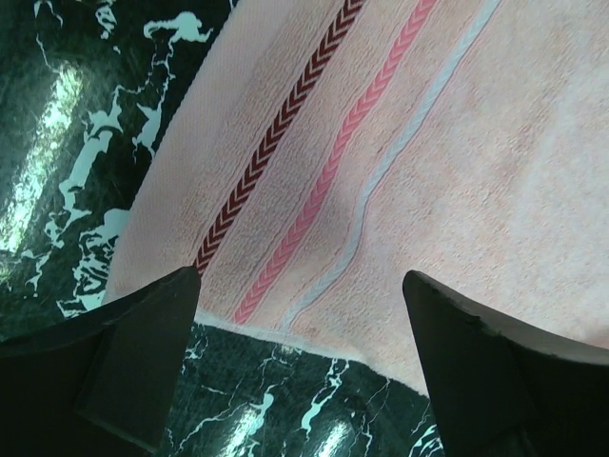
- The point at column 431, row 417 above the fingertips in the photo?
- No.
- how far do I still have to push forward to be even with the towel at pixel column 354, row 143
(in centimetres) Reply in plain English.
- The fingertips would draw level with the towel after a forward move of 6.3 centimeters.
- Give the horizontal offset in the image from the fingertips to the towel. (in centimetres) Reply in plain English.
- The horizontal offset in the image from the tool tip to the towel is 2.4 centimeters to the right.
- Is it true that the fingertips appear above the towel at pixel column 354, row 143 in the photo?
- No.
